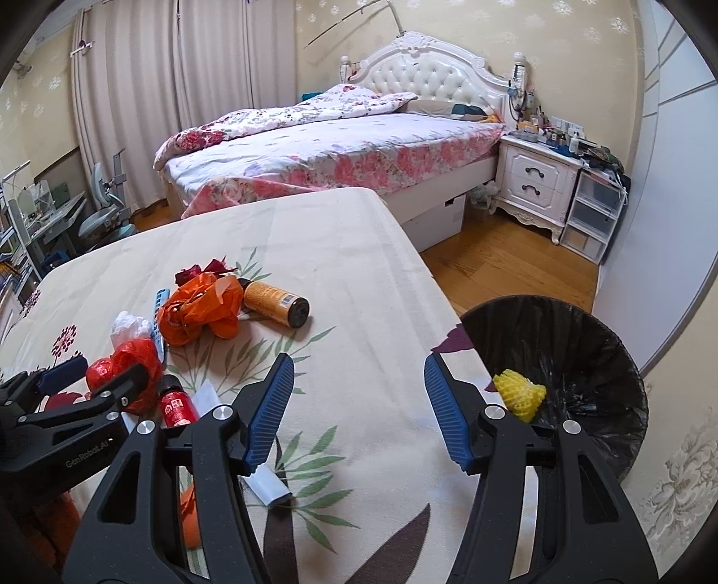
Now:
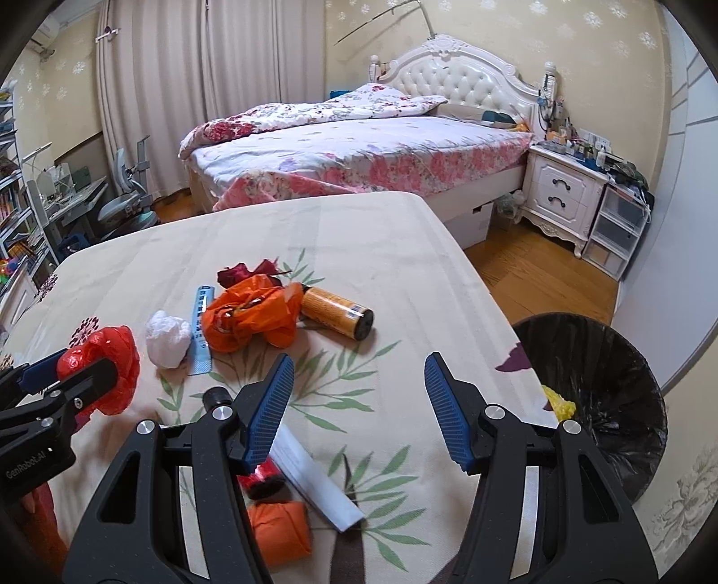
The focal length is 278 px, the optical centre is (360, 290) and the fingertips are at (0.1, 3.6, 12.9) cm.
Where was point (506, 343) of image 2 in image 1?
[444, 325]
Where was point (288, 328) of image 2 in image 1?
[230, 319]
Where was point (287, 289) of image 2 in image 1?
[221, 281]
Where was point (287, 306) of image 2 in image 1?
[221, 297]
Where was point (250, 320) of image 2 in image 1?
[192, 312]
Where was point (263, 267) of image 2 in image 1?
[212, 266]
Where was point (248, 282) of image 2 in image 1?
[196, 280]
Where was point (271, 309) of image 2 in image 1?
[206, 299]
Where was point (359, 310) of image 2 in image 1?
[292, 299]
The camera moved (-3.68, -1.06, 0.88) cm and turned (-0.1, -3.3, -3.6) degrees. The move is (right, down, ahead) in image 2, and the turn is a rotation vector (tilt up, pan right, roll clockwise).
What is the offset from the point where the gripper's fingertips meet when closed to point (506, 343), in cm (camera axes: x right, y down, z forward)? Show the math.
Match in image 1: (444, 325)
Lens distortion: too large to triangulate
Estimated depth: about 18.3 cm
Right of the camera: about 10.8 cm
Down from the camera: about 3.9 cm
Offset = (right, down, depth) - fingertips = (10.8, 3.9, 18.3) - (0.1, 3.6, 12.9) = (10.7, 0.3, 5.4) cm
Between the fingers? no
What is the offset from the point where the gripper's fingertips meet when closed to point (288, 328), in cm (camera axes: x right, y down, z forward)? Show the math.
Match in image 1: (230, 319)
Lens distortion: too large to triangulate
Estimated depth: about 18.2 cm
Right of the camera: about -4.9 cm
Down from the camera: about 2.5 cm
Offset = (right, down, depth) - fingertips = (-4.9, 2.5, 18.2) - (0.1, 3.6, 12.9) = (-5.0, -1.1, 5.3) cm
Between the fingers? no
